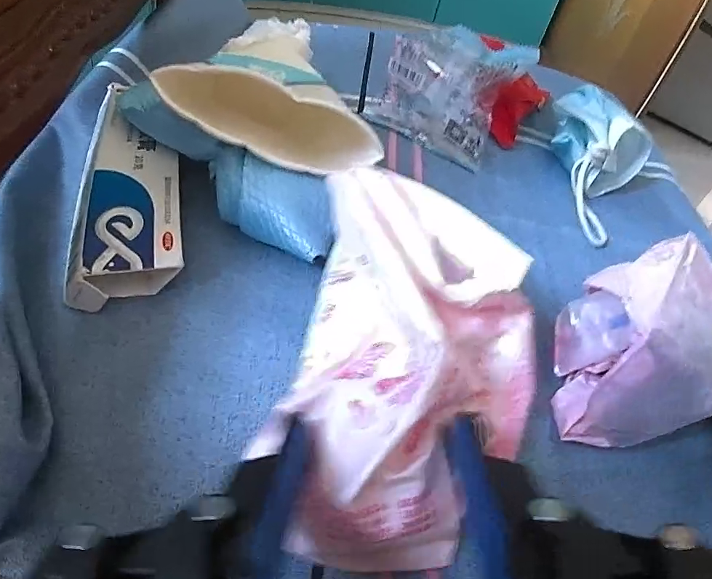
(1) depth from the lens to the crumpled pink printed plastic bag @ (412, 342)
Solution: 11.4 cm.
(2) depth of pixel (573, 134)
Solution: 24.1 cm.
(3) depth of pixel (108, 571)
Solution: 6.0 cm.
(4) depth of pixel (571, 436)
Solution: 14.7 cm.
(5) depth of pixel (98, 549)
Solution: 6.1 cm.
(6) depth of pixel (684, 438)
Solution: 15.6 cm.
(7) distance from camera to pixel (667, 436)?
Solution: 15.6 cm.
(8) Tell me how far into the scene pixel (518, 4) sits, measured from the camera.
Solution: 128.0 cm.
